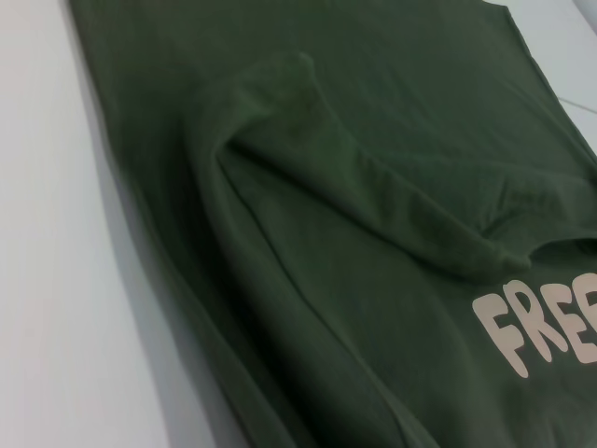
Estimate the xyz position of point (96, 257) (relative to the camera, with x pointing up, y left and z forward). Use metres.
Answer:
(-0.010, 0.068, 0.199)

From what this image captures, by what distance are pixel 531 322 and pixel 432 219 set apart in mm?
89

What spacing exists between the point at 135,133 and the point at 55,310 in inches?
3.40

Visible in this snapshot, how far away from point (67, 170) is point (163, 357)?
0.077 metres

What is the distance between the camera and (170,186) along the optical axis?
23.3cm

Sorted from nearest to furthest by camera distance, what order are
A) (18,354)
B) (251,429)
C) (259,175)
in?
(18,354) < (251,429) < (259,175)

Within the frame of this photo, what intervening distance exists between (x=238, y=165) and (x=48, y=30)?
0.096m

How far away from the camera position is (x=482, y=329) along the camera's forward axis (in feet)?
0.997

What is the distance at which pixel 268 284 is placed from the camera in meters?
0.222

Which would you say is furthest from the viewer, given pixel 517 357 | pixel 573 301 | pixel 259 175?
pixel 573 301

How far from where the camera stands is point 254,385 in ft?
0.668

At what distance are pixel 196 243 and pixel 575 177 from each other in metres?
0.398

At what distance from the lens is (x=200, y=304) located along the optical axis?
210 millimetres

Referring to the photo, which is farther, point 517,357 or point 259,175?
point 517,357

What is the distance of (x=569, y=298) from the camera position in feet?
1.256

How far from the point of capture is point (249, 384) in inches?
8.00

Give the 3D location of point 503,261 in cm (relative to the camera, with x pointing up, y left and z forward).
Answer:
(-2.0, -12.5, 33.8)

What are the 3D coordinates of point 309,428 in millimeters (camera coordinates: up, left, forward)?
(-75, -6, 212)

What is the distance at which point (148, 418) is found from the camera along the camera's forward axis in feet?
0.591

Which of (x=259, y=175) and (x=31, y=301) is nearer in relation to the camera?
(x=31, y=301)

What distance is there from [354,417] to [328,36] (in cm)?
26.0

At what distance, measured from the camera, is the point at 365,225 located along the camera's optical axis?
0.948 feet
